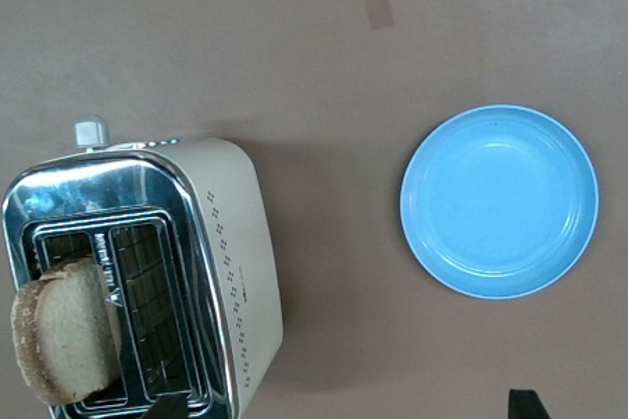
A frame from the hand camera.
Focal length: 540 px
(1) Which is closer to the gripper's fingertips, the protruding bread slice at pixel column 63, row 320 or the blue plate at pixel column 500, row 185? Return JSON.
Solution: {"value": "protruding bread slice"}
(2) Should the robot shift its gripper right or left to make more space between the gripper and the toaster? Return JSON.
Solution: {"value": "right"}
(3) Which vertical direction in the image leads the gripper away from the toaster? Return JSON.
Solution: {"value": "down"}
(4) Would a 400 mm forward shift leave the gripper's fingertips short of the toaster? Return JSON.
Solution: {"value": false}
